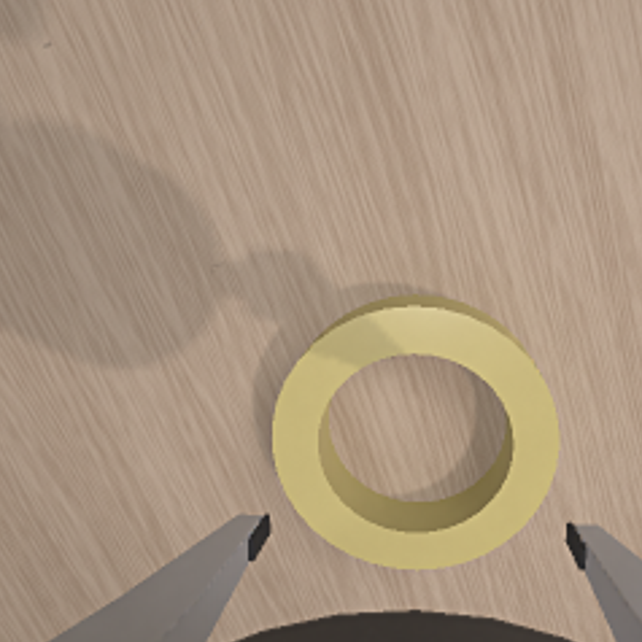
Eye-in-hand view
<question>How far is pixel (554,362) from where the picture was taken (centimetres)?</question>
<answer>21.9 cm</answer>
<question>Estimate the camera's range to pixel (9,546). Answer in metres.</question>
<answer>0.292 m</answer>
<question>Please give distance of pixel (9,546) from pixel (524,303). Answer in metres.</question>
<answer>0.258 m</answer>
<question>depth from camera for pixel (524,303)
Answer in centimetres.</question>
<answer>21.7 cm</answer>
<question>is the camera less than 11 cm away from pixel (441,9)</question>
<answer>no</answer>
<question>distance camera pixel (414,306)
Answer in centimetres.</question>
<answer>20.3 cm</answer>
